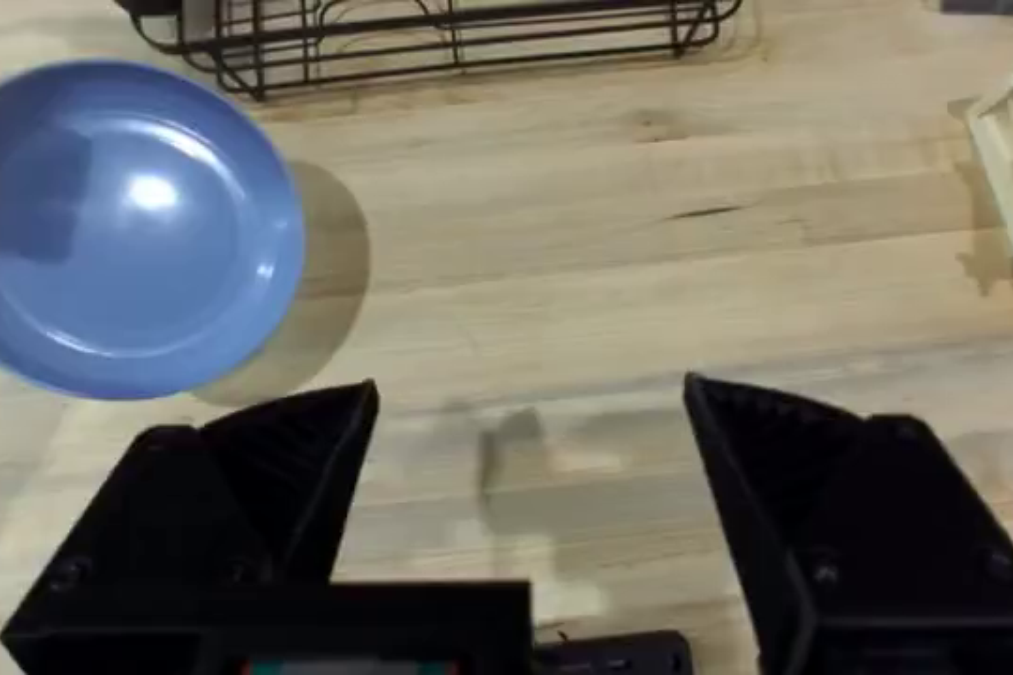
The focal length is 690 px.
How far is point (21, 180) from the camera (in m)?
0.342
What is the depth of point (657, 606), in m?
0.461
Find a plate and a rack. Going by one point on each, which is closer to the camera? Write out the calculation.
Plate: at (109, 224), depth ~ 36.2 cm
Rack: at (456, 38), depth ~ 52.2 cm
Comparison: 36.2 < 52.2
Answer: plate
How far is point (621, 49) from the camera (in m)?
0.517
